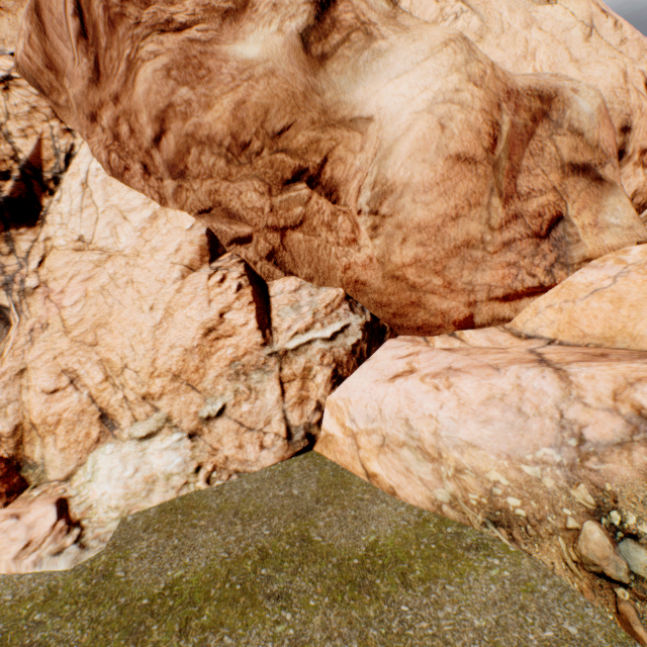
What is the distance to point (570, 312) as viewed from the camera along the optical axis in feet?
24.7

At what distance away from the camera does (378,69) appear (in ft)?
26.2

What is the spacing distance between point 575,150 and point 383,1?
20.6 ft

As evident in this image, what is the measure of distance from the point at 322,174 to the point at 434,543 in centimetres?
800

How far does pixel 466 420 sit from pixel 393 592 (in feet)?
9.38

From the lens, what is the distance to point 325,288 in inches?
357

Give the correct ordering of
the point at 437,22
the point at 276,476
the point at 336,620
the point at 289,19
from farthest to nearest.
the point at 437,22, the point at 289,19, the point at 276,476, the point at 336,620

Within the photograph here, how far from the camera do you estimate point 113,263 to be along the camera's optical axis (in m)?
9.12

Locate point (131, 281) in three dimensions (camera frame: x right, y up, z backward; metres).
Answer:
(-5.14, 1.12, -8.67)

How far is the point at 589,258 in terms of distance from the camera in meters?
8.24

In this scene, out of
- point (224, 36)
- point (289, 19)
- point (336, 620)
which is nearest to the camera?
point (336, 620)

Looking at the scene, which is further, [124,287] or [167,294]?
[124,287]

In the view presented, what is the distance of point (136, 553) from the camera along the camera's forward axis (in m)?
5.17

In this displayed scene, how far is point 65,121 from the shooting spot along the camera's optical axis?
10.4 m

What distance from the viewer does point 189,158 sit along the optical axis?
28.4 feet

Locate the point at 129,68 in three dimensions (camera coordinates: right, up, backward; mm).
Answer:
(-5176, 6824, -8648)

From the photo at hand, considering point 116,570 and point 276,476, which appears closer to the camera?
point 116,570

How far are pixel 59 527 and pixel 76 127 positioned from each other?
1135 cm

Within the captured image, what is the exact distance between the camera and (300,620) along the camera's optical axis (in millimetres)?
4223

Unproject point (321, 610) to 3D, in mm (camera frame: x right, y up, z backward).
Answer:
(-20, -3841, -4336)

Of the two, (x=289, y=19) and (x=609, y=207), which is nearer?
(x=289, y=19)

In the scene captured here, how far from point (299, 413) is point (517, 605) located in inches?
186

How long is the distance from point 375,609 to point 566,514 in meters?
2.83
